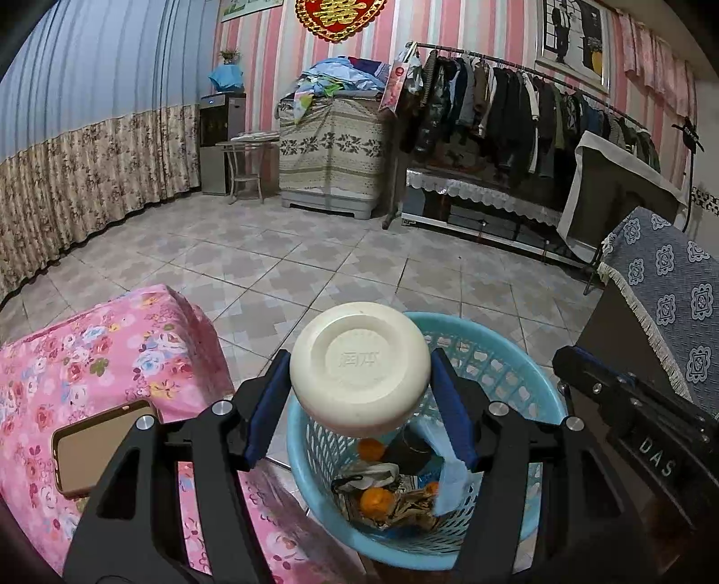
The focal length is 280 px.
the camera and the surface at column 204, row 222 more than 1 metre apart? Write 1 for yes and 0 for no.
1
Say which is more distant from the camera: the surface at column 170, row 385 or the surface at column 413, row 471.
the surface at column 413, row 471
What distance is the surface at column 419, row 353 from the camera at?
approx. 0.1 metres
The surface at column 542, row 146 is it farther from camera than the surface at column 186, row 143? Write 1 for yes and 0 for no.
0
